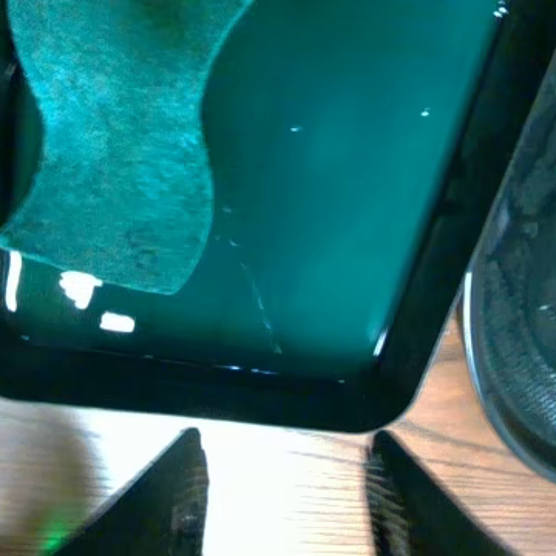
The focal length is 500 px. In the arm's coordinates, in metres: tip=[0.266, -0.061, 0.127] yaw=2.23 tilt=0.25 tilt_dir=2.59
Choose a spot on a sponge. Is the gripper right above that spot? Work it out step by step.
Sponge: pixel (113, 216)
Where the gripper would land: (211, 245)
Offset right in the image ≈ -0.036 m
Offset up in the image ≈ 0.022 m
Image right, in the arm's axes = (cos(yaw), sin(yaw)) = (cos(2.23), sin(2.23)) = (-0.612, 0.790)
Image up, in the arm's axes = (-sin(yaw), cos(yaw)) = (-0.790, -0.612)
Move = offset right · image right + offset up · image up = -0.036 · (-0.612, 0.790) + 0.022 · (-0.790, -0.612) = (0.005, -0.042) m
Goal = tip + move = (0.266, -0.061) + (0.005, -0.042) = (0.271, -0.103) m
Length of the move = √(0.005² + (-0.042)²) = 0.042 m
Lined up (within 0.02 m)? 0.042 ≥ 0.02, so no
